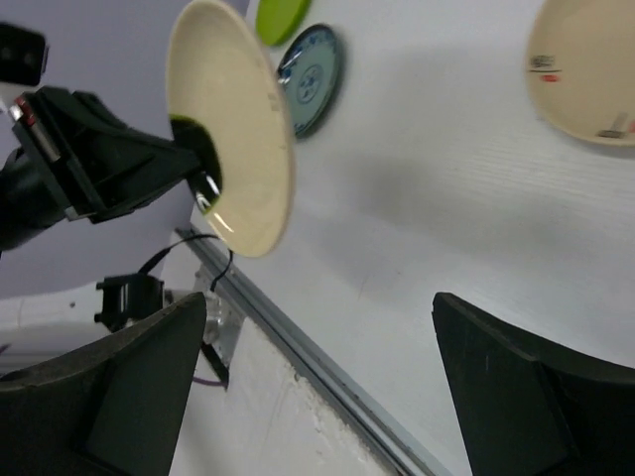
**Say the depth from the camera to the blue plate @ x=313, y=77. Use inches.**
20.0in

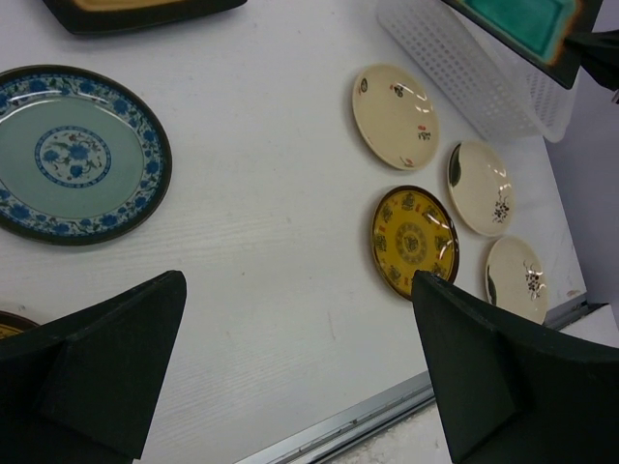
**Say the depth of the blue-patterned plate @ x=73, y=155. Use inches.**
12.0in

